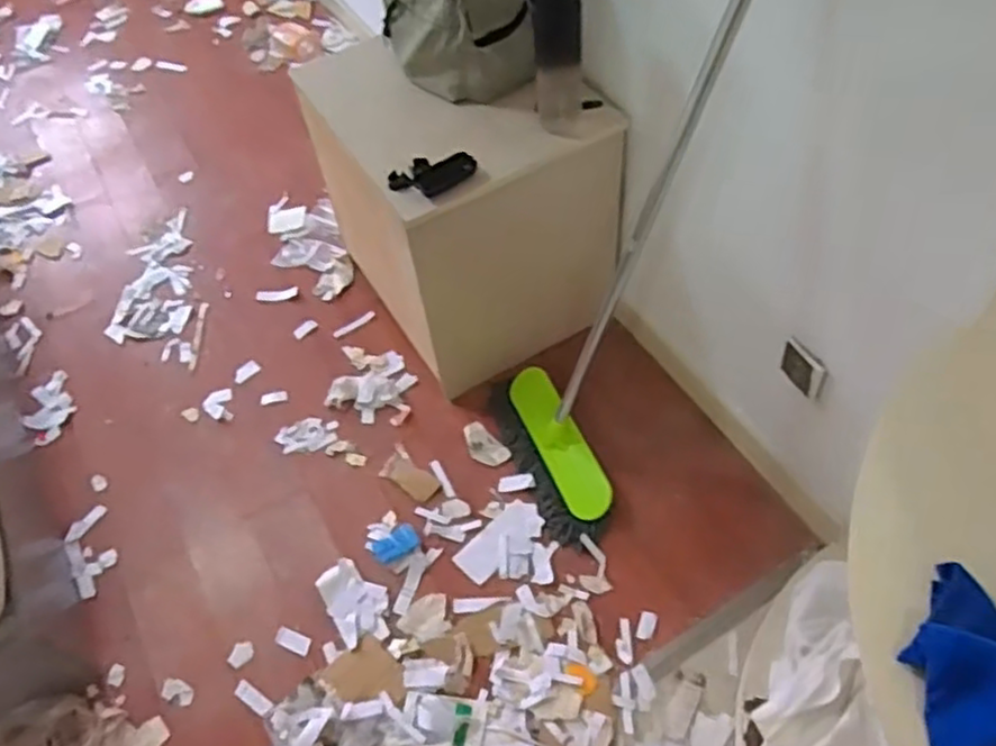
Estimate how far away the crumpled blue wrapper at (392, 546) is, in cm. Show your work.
Endpoints: (376, 558), (416, 531)
Actual size ≈ 9.7 cm
Apparent size = √((416 - 376)² + (558 - 531)²) = 48 px
Focal length ≈ 790 px
Depth = focal length × actual size / apparent size = 790 × 9.7 / 48 = 159.6 cm
